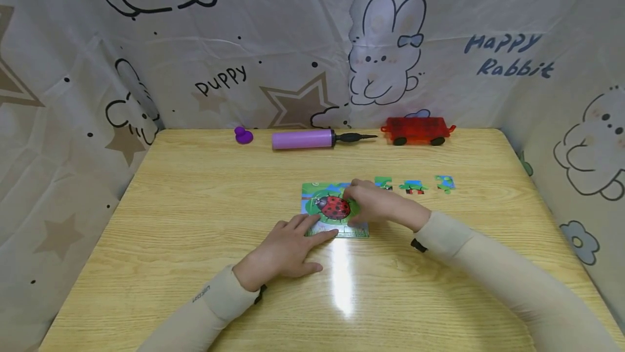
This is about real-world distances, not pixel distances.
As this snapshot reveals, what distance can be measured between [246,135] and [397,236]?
0.485m

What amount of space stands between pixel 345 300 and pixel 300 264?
0.123 metres

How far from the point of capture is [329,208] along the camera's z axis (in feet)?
1.807

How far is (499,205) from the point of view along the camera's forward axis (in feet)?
1.803

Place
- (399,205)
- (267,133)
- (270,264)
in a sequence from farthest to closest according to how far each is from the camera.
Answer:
(267,133) > (399,205) > (270,264)

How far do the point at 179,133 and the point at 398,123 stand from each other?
625mm

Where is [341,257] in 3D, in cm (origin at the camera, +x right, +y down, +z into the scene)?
(5.8, 18.2, 48.8)

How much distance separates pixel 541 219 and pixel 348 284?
454 mm

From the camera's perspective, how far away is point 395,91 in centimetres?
58.7

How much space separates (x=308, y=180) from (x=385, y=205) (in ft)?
0.746

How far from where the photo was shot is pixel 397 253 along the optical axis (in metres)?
0.491

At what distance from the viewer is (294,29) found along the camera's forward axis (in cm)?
47.2

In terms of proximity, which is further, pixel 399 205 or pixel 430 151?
pixel 430 151

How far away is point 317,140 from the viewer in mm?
626

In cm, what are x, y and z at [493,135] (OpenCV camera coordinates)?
(50.2, -12.9, 66.9)

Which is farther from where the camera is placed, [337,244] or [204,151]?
[204,151]

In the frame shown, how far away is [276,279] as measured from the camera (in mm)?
470

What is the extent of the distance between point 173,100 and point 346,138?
48.0 cm

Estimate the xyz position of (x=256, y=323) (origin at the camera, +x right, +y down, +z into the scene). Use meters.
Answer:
(-0.101, 0.292, 0.430)

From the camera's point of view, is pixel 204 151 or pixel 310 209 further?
pixel 204 151

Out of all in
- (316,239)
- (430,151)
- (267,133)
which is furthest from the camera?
(267,133)

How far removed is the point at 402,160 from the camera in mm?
629

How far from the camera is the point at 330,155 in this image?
0.650 m
